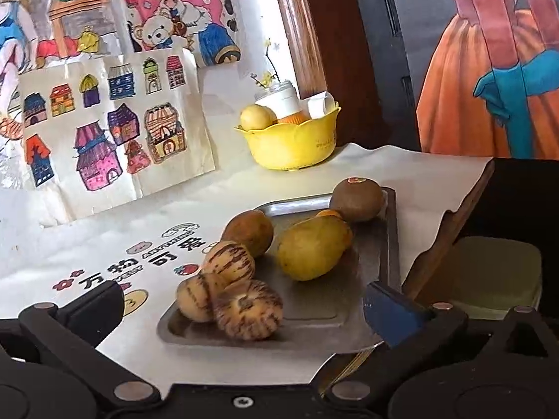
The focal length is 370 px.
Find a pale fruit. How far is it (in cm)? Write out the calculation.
Position in the image: (254, 118)
Edges: (240, 118), (275, 116)
Size in pixels = sqrt((275 - 240)**2 + (118 - 116)**2) = 35 px
Physical size ~ 6.5 cm
Depth = focal length * physical size / size in pixels = 370 * 6.5 / 35 = 68.7 cm
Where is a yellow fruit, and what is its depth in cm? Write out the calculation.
Position in the image: (248, 311)
Edges: (248, 280), (248, 340)
Size in pixels = 340 - 280 = 60 px
Physical size ~ 4.6 cm
Depth = focal length * physical size / size in pixels = 370 * 4.6 / 60 = 28.4 cm
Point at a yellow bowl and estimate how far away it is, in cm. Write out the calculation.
Position in the image: (281, 147)
Edges: (250, 152), (335, 133)
Size in pixels = sqrt((335 - 250)**2 + (152 - 133)**2) = 87 px
Physical size ~ 16.5 cm
Depth = focal length * physical size / size in pixels = 370 * 16.5 / 87 = 70.2 cm
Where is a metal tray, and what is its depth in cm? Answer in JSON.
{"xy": [323, 311], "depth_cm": 29.0}
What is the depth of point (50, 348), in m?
0.064
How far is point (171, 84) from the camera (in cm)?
67.6
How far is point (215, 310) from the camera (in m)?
0.278
